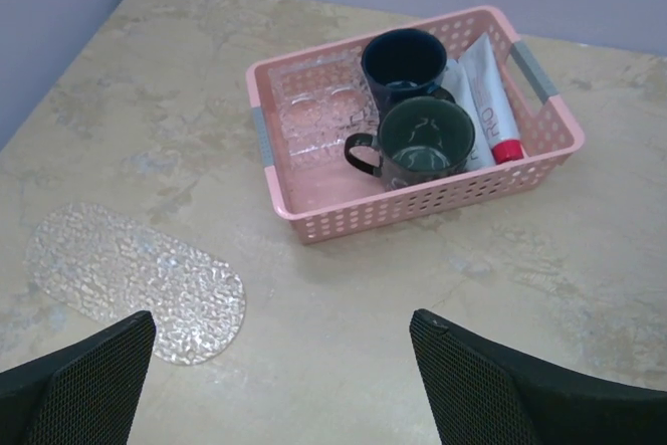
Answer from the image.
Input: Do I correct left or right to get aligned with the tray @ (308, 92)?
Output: Right!
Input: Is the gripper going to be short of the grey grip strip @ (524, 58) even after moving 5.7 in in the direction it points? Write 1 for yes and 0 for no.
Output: 1
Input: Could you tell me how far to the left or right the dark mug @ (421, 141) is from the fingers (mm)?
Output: 144 mm right or so.
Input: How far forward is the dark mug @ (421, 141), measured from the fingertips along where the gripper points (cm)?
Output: Something like 29.8 cm.
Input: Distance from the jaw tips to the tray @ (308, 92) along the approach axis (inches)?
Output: Around 16.1 in to go.
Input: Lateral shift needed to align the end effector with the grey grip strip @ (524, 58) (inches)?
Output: About 9.9 in right, I think.
